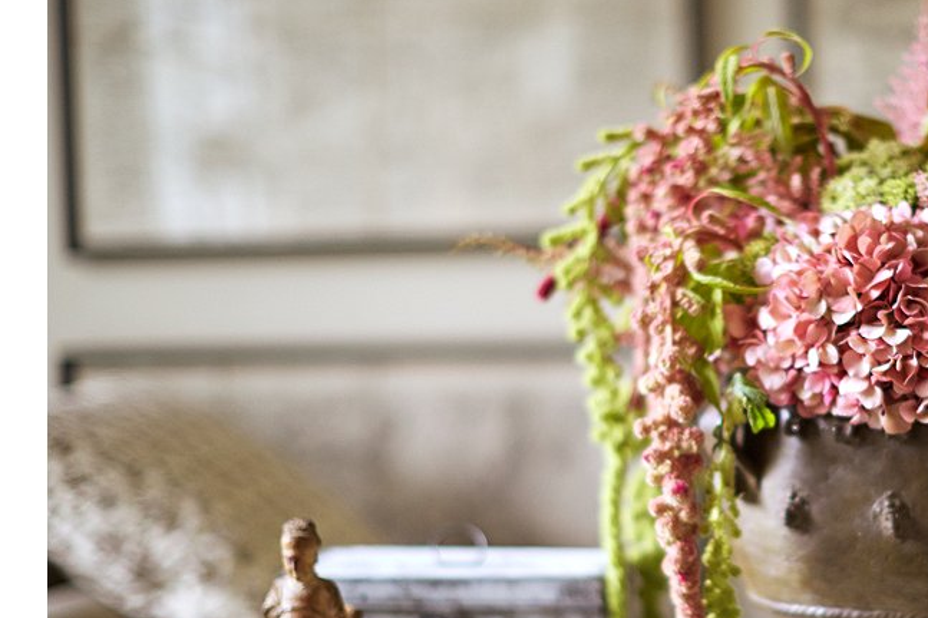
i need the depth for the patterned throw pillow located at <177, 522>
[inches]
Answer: 87.7
